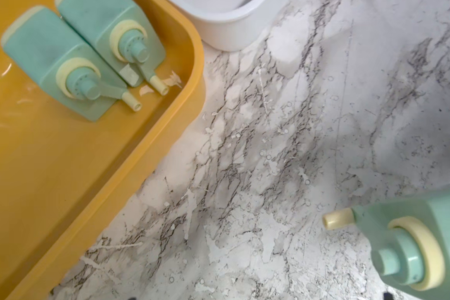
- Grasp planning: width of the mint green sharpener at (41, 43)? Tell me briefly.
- Somewhere near 52 millimeters.
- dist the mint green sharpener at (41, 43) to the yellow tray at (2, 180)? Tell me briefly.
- Somewhere around 155 millimeters.
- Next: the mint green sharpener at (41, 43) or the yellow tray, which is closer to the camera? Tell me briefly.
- The nearer one is the mint green sharpener.
